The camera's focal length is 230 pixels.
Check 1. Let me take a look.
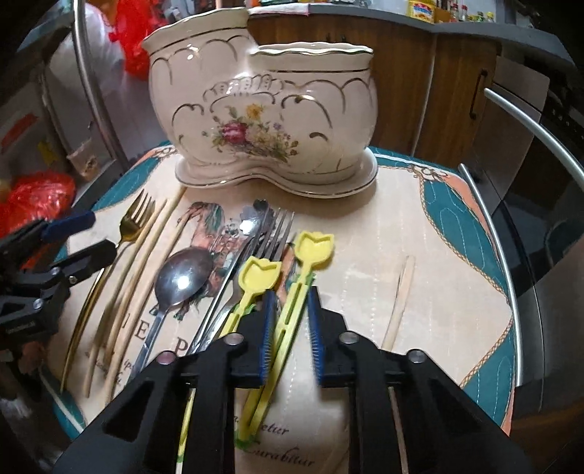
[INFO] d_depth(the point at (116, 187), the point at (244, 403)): 12.4 cm.
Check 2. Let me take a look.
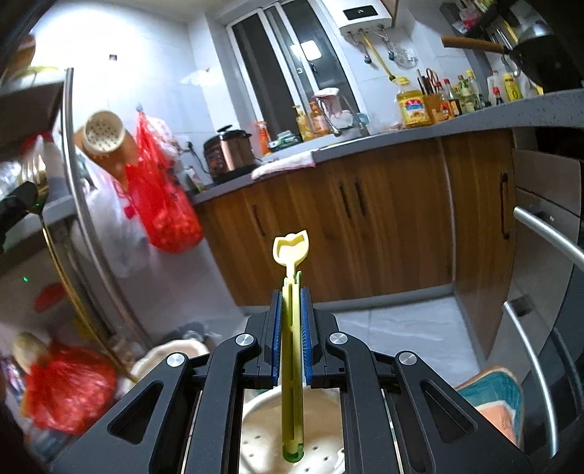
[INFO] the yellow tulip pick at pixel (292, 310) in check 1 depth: 12.2 cm.
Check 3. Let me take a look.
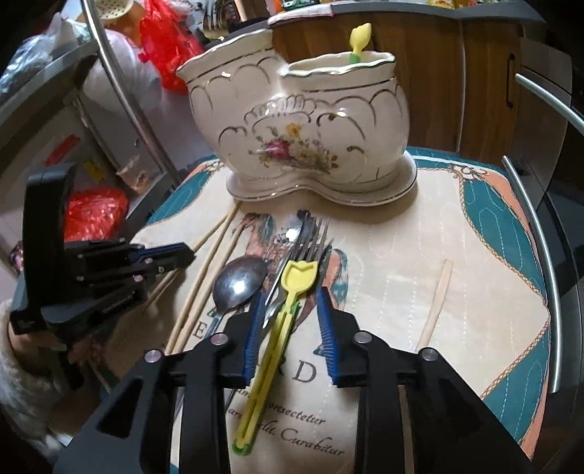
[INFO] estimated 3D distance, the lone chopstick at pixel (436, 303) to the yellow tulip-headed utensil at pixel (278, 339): 10.3 cm.
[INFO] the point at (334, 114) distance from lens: 11.5 cm.
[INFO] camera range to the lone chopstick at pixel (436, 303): 11.6 cm.
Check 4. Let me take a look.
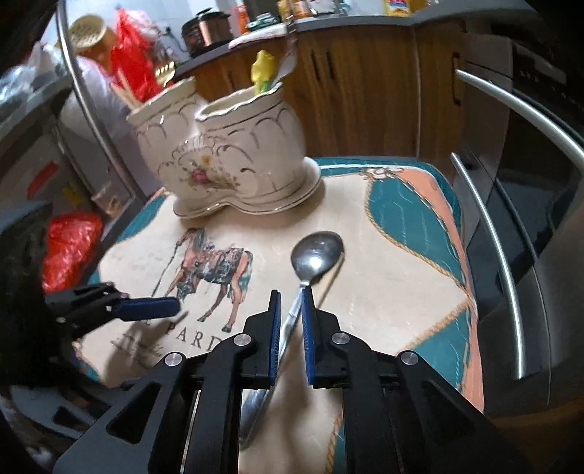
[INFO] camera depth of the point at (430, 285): 13.6 cm.
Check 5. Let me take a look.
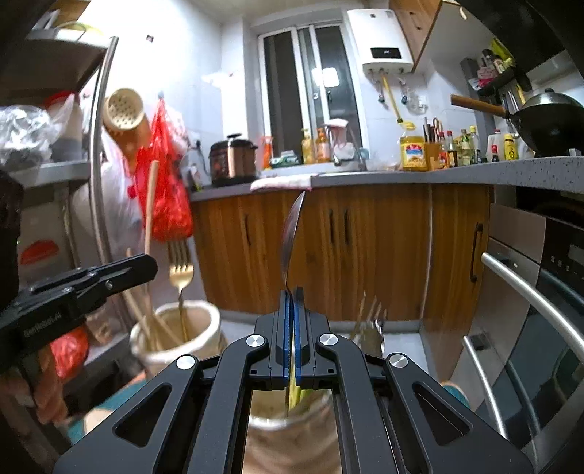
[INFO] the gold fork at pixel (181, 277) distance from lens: 19.7 cm.
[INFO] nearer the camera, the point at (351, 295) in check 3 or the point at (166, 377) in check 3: The point at (166, 377) in check 3.
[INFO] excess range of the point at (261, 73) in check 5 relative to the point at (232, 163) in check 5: 37.0 cm.
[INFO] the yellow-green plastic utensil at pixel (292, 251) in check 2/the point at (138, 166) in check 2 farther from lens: The point at (138, 166) in check 2.
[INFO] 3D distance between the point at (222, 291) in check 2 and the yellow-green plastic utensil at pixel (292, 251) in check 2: 119.4 cm.
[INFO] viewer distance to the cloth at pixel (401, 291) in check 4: 14.0 cm.
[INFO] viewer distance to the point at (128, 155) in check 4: 73.0 cm.
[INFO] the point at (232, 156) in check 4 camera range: 16.4 cm.
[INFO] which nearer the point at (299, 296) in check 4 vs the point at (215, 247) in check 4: The point at (299, 296) in check 4.
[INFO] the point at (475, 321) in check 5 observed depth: 40.0 cm.
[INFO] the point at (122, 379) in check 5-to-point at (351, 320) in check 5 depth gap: 53.1 cm.
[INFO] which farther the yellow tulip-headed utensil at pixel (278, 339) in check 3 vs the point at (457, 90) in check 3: The point at (457, 90) in check 3.
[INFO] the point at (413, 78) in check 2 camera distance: 86.7 cm.
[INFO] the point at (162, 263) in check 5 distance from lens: 95.6 cm.
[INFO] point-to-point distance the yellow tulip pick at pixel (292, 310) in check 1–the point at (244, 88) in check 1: 13.6 cm.
